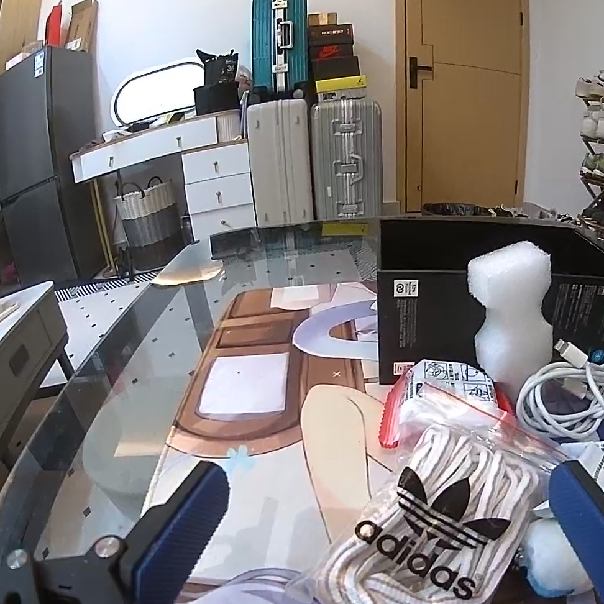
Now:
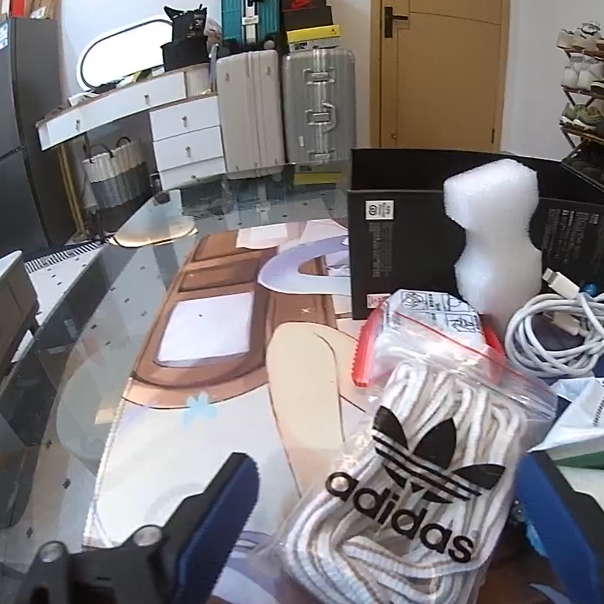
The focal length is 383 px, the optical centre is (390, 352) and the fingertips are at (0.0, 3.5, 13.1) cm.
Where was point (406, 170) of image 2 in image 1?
[431, 245]
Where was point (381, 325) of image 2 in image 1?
[405, 392]
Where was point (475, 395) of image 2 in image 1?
[491, 457]
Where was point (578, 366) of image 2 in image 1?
[580, 430]
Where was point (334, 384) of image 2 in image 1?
[361, 443]
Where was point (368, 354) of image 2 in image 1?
[394, 418]
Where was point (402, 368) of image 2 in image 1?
[429, 433]
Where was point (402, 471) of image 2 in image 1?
[420, 522]
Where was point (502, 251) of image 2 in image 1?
[517, 326]
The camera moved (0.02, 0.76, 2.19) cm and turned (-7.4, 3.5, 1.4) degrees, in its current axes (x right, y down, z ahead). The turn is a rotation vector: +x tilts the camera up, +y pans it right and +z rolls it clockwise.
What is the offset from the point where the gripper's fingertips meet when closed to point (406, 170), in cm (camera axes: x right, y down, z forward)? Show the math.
Match in image 1: (431, 245)
Lens distortion: too large to triangulate
Estimated depth ≈ 26.4 cm
Right of the camera ≈ 1.2 cm
Down from the camera ≈ -13.7 cm
From the fingertips = (right, down, depth) - fingertips = (1.2, -13.7, 26.4) - (0.0, 3.5, 13.1) = (1.2, -17.2, 13.3) cm
Would the fingertips close on that exact spot? no
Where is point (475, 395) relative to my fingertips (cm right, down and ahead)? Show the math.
Match in image 1: (491, 457)
Lens distortion: too large to triangulate
Estimated depth ≈ 13.6 cm
Right of the camera = (x - centre x) × depth / focal length = (475 - 390) × 13.6 / 383 = 3.0 cm
Down from the camera = (y - centre y) × depth / focal length = (395 - 352) × 13.6 / 383 = 1.5 cm
From the fingertips = (right, down, depth) - fingertips = (3.0, 1.5, 13.6) - (0.0, 3.5, 13.1) = (3.0, -2.0, 0.5) cm
Would the fingertips close on that exact spot? maybe
